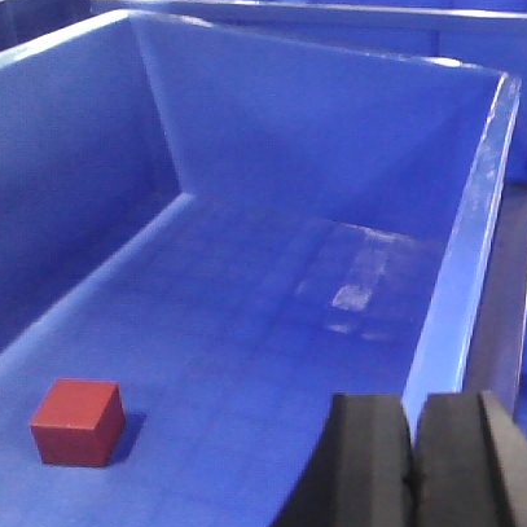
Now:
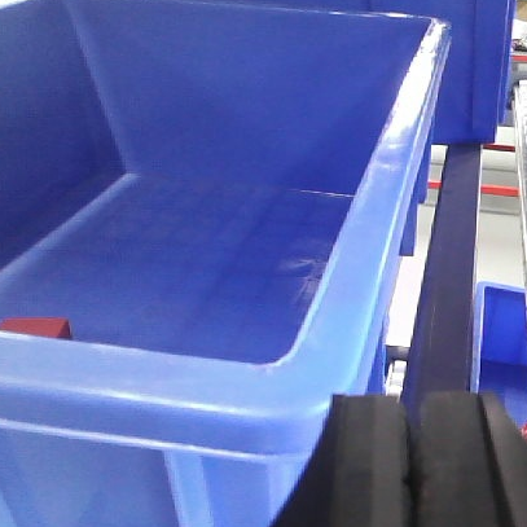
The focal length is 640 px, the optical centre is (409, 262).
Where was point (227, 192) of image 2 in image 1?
[279, 222]
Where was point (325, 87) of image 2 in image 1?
[386, 130]
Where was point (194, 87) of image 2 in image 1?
[255, 118]
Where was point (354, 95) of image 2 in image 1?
[414, 140]
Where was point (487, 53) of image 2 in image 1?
out of view
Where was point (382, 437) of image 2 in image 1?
on the gripper
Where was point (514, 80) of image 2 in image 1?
out of view
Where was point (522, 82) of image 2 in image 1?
out of view
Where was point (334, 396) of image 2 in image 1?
on the gripper
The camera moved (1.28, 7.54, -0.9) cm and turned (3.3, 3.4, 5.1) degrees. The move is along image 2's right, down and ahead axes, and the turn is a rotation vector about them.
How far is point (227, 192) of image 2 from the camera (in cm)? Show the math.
Same point in image 1: (279, 222)
Lens distortion: small
Corrected for the turn = (279, 222) rotated by (-3.3, -3.4, -5.1) degrees = (238, 272)
Shift in y = 272 - 192 = 80 px
Pixels from centre = 272 - 262 = 10 px
Depth = (focal length * move down - pixels from centre * move ahead) / shift = (640 * 7.54 - 10 * (-0.9)) / 80 = (4825.6 - (-9)) / 80 = 4834.6 / 80 = 60.4 cm
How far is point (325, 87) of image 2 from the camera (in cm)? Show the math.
Same point in image 1: (386, 130)
Lens distortion: small
Corrected for the turn = (386, 130) rotated by (-3.3, -3.4, -5.1) degrees = (338, 172)
Shift in y = 172 - 87 = 85 px
Pixels from centre = 172 - 262 = -90 px
Depth = (focal length * move down - pixels from centre * move ahead) / shift = (640 * 7.54 - (-90) * (-0.9)) / 85 = (4825.6 - 81) / 85 = 4744.6 / 85 = 55.8 cm
